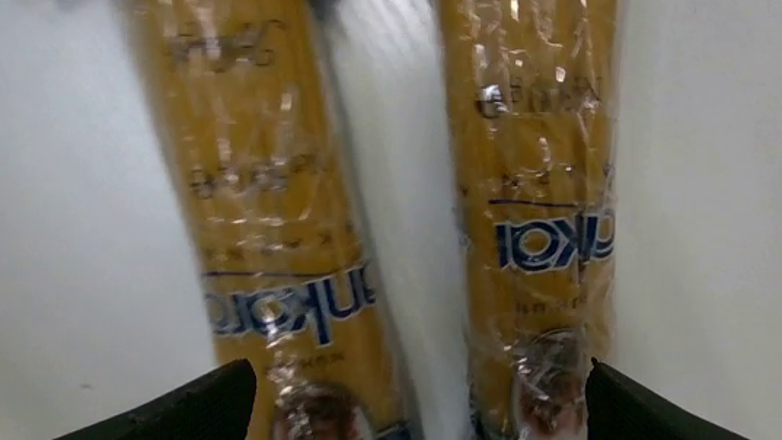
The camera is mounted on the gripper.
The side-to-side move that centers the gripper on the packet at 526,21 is 3.0 centimetres right.
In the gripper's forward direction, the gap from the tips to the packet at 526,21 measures 8.5 centimetres.
